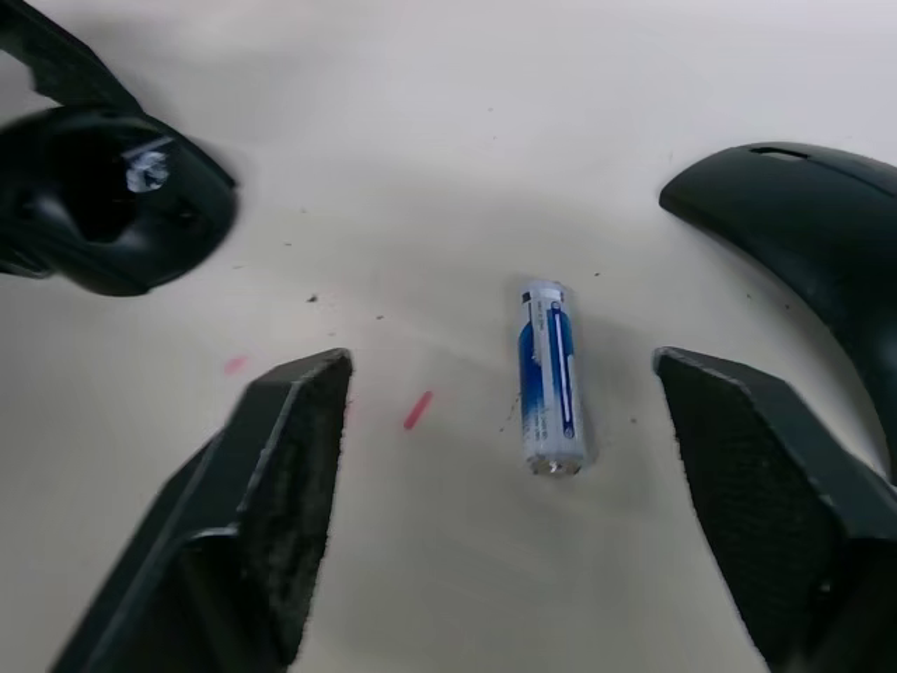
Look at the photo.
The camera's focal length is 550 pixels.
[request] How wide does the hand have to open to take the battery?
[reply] 1.3 centimeters, roughly.
